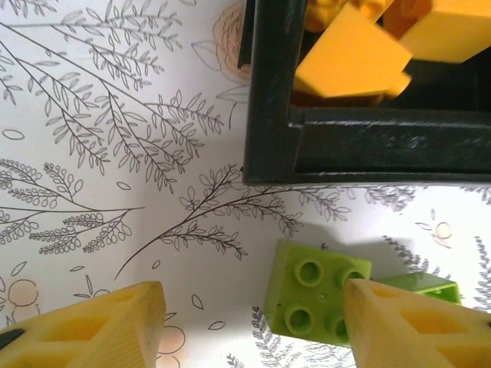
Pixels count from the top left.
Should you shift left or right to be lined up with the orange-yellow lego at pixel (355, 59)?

right

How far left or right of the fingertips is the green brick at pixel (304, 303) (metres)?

right: 0.017

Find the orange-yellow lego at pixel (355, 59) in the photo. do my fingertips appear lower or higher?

lower

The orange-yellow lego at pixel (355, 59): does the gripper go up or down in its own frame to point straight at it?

up

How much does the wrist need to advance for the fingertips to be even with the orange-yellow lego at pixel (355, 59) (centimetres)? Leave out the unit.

3.6

